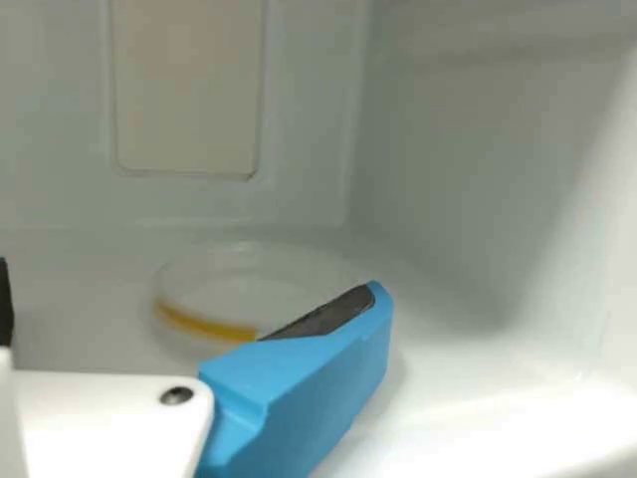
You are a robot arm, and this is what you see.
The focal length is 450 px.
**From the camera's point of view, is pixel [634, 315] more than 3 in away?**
Yes

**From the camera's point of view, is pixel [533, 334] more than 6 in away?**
Yes

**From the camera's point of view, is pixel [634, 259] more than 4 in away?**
Yes

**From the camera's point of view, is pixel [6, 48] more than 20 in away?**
No

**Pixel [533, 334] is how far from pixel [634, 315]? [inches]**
1.6

